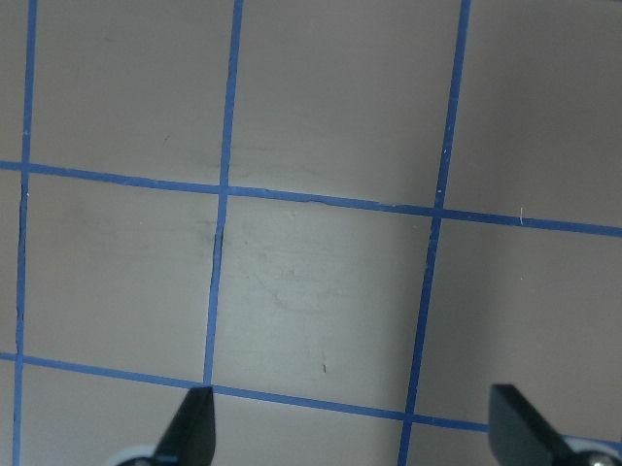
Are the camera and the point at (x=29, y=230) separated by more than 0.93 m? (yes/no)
no

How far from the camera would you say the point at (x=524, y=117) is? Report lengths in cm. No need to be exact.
47

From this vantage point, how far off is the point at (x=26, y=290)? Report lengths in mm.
546

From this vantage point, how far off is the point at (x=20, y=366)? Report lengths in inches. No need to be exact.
22

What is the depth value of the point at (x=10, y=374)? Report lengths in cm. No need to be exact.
56

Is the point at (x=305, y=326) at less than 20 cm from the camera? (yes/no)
no

